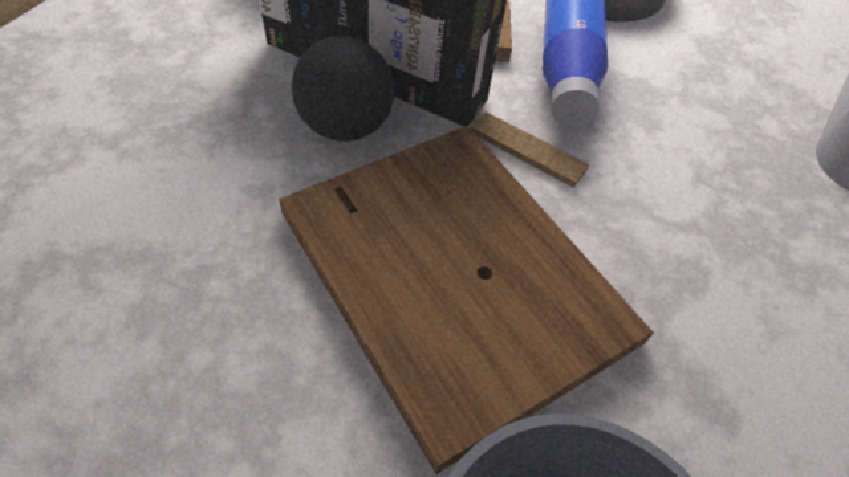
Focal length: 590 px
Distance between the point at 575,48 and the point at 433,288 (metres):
0.194
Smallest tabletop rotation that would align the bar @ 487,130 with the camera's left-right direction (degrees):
35
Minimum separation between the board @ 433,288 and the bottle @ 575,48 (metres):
0.053
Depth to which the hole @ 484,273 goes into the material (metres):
0.008
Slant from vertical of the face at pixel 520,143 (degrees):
89
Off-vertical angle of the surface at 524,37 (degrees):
90
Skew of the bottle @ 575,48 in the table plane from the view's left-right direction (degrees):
82
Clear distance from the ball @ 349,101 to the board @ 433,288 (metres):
0.018
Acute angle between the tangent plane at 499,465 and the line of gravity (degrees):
7
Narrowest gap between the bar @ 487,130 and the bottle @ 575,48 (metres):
0.018
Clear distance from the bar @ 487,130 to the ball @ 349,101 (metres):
0.054
